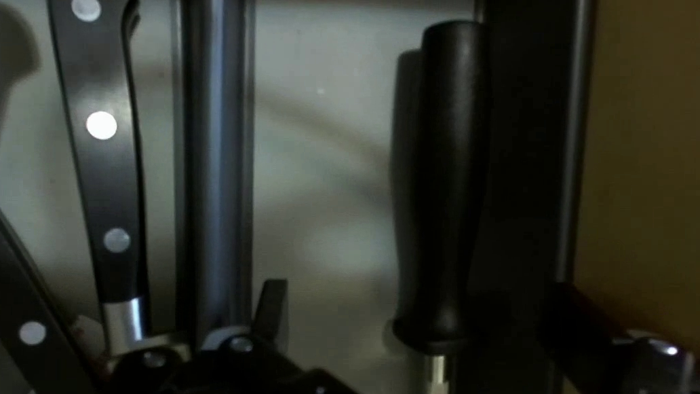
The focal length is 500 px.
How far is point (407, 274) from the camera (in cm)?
19.9
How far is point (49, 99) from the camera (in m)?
0.162
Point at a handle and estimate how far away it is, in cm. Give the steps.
Pixel: (450, 167)
Endpoints: (410, 184), (484, 191)
Size in pixels = √((484 − 410)² + (191 − 184)²) = 74 px
Physical size ≈ 2.6 cm
Distance = focal length × physical size / size in pixels = 500 × 2.6 / 74 = 17.6 cm
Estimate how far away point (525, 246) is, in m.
0.174
